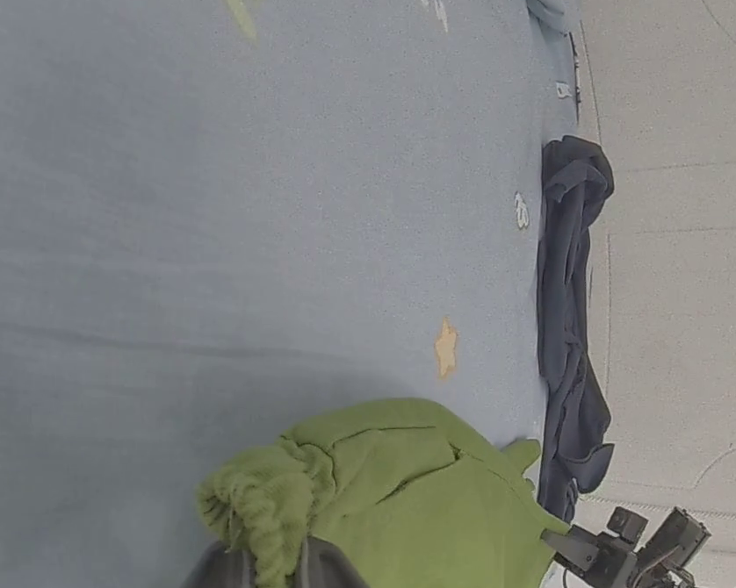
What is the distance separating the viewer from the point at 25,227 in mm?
84

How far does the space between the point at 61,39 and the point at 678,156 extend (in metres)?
1.07

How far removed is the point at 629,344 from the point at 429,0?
0.81 meters

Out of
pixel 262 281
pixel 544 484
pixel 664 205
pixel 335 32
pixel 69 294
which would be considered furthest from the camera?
pixel 664 205

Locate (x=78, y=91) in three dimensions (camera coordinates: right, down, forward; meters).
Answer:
(-0.072, -0.053, 0.095)

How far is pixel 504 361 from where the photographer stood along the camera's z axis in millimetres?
395

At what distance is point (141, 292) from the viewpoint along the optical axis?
0.11 metres

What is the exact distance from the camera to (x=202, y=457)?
0.13 meters

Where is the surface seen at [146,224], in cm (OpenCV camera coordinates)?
(-6.0, -2.0, 11.3)

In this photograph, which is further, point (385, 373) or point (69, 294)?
point (385, 373)

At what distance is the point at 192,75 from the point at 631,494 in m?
1.03

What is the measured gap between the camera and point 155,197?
116 millimetres

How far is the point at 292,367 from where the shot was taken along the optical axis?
16.4 cm

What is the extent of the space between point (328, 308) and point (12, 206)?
0.12 m

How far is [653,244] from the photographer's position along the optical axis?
0.87 metres

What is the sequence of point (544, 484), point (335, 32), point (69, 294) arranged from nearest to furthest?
1. point (69, 294)
2. point (335, 32)
3. point (544, 484)

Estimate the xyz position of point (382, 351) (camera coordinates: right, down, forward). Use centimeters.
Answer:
(0.7, 2.7, 21.8)

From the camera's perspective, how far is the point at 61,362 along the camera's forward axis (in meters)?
0.09

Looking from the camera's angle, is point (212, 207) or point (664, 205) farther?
point (664, 205)

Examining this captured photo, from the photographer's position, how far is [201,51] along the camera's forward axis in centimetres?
12.9

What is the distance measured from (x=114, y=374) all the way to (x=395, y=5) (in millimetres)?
254

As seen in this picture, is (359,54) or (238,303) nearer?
(238,303)

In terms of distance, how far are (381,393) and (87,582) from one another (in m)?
0.15
